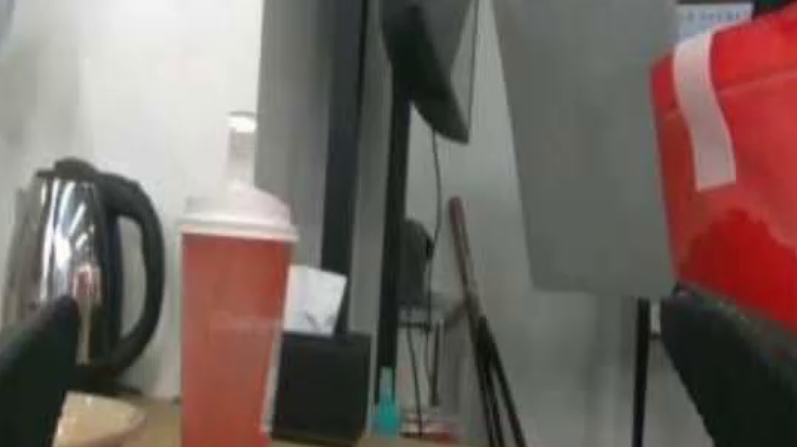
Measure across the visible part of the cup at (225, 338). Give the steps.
Actual span ≈ 6.6 cm
Edge pixels: (181, 338), (278, 338)
Apparent span = 278 - 181 = 97 px
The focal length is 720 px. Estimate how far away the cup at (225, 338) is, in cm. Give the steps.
Depth = focal length × actual span / apparent span = 720 × 6.6 / 97 = 49.0 cm
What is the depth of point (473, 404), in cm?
302.2
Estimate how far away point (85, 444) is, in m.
0.44
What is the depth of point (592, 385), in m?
2.98
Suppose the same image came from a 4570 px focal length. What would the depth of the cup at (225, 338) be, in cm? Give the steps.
Depth = focal length × actual span / apparent span = 4570 × 6.6 / 97 = 310.9 cm
